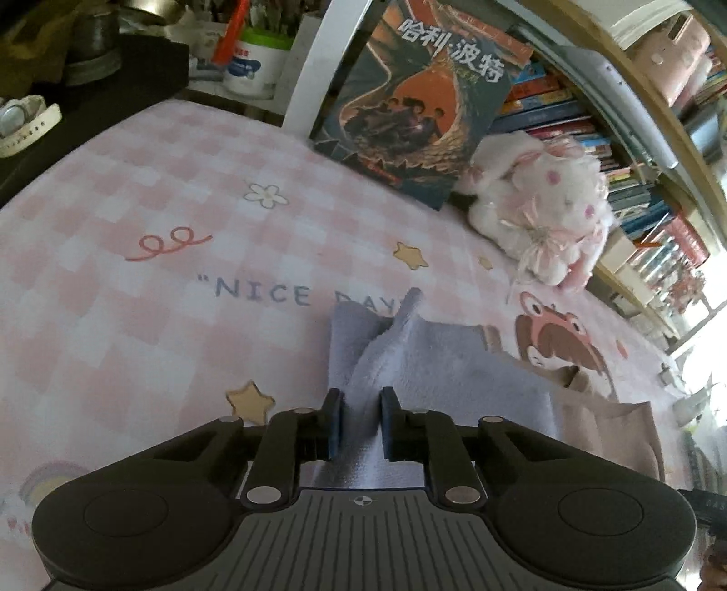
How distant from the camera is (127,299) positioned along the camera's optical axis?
0.544ft

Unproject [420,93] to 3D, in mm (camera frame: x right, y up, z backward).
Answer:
(60, 237, -306)

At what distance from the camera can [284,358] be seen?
191mm

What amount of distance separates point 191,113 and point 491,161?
1.207 feet

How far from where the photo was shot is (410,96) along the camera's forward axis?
310mm

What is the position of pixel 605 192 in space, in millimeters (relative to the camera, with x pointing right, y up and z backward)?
(299, 150, -324)

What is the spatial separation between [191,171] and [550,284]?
436 millimetres

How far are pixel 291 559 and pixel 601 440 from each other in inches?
11.72

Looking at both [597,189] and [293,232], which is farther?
[597,189]

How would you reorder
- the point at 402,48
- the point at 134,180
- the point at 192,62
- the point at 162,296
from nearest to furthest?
1. the point at 162,296
2. the point at 134,180
3. the point at 402,48
4. the point at 192,62

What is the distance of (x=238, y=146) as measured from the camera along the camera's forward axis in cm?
30.9

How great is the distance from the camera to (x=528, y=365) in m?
0.282

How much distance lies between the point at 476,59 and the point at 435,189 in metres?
0.161

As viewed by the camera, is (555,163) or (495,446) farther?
(555,163)

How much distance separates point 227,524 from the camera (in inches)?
1.92

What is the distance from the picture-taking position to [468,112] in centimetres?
30.5

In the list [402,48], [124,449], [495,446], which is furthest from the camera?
[402,48]

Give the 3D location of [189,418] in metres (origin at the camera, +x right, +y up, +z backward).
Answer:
(-0.087, -0.051, -0.147)

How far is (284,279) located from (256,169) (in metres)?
0.142

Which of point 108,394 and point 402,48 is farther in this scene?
point 402,48

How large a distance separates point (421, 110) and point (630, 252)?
0.458 meters

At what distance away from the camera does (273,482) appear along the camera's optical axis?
0.063m

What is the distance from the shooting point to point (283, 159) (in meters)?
0.324
